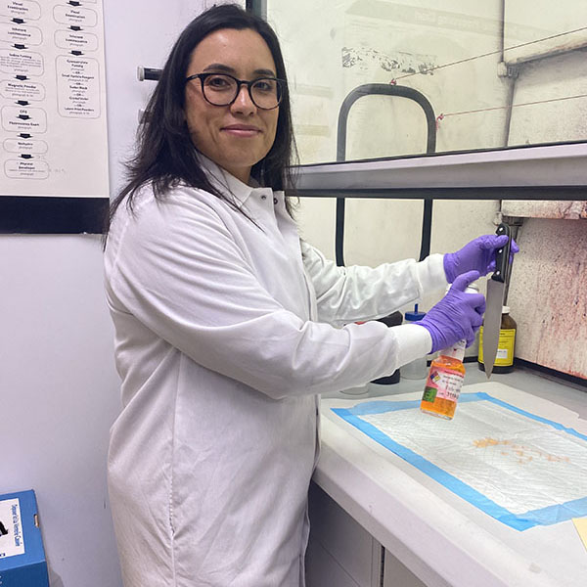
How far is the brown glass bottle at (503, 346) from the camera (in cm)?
151.1
